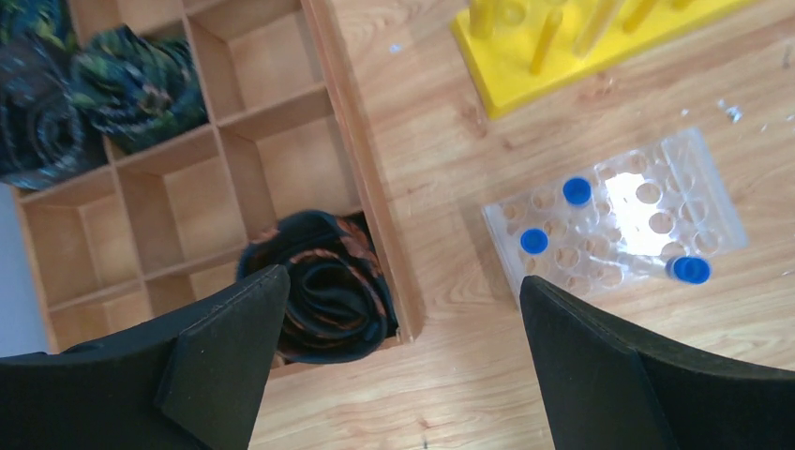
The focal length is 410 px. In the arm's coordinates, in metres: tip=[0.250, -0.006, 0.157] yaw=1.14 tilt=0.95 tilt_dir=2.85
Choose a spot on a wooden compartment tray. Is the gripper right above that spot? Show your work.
Wooden compartment tray: at (139, 230)
Where the gripper would land: (442, 268)
Offset right in the picture ~ -0.214 m
Offset up in the picture ~ 0.024 m
Picture right, in the arm's axes = (cos(yaw), sin(yaw)) = (cos(1.14), sin(1.14)) = (0.418, 0.909)
Picture up, in the arm's axes = (-sin(yaw), cos(yaw)) = (-0.909, 0.418)
Move = offset right * picture right + offset up * picture up = -0.214 * (0.418, 0.909) + 0.024 * (-0.909, 0.418) = (-0.111, -0.184) m
New position = tip + move = (0.250, -0.006) + (-0.111, -0.184) = (0.139, -0.190) m
Length of the move = sqrt((-0.111)**2 + (-0.184)**2) = 0.215 m
Lined up (within 0.02 m)? 0.215 >= 0.02, so no
